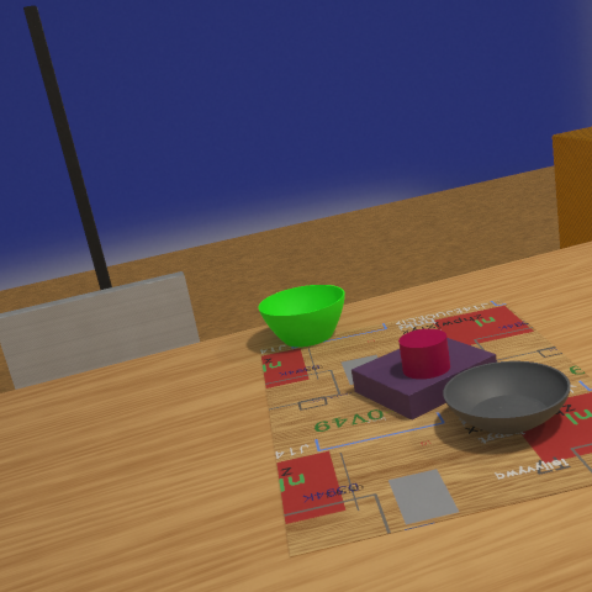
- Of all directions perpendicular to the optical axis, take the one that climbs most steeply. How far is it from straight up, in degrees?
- 18°.
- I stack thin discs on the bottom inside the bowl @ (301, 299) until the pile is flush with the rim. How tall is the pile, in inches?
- 1.4 in.
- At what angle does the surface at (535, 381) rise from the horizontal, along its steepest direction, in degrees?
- 49°.
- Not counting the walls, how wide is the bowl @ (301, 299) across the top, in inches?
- 3.4 in.
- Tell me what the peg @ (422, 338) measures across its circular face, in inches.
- 1.5 in.
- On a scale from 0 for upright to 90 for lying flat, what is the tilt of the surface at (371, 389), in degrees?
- 0°.
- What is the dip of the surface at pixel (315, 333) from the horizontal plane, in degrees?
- 61°.
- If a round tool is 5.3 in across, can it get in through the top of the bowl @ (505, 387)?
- No.
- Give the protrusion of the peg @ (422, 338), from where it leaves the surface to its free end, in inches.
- 1.1 in.
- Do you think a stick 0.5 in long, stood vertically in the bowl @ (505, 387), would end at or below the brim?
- Yes.
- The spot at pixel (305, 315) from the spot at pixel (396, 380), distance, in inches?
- 6.2 in.
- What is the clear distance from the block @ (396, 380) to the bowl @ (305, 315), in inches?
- 4.1 in.
